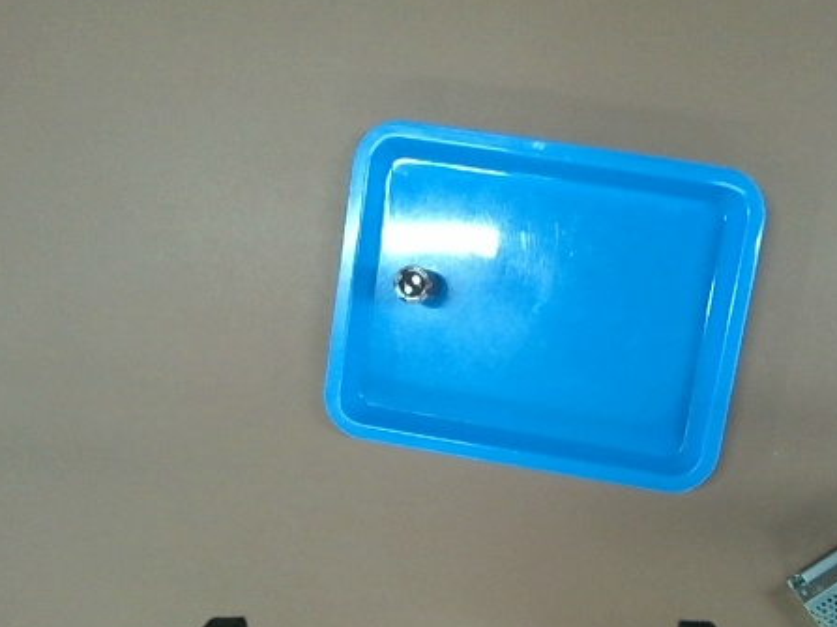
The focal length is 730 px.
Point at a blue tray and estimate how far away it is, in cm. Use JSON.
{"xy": [570, 341], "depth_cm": 62.1}
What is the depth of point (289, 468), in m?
0.654
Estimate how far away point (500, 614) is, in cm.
65.6
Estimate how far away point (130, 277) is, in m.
0.643
